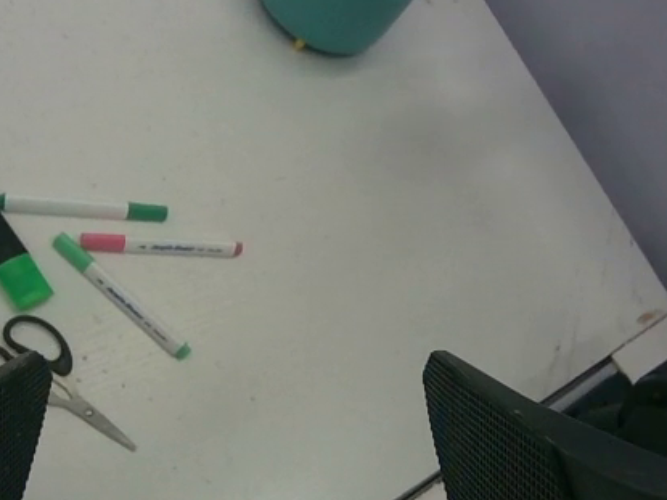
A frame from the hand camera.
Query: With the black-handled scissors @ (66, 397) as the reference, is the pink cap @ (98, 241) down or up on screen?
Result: Up.
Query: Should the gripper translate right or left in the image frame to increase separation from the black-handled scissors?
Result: Right.
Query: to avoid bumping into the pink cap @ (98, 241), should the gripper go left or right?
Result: Right.
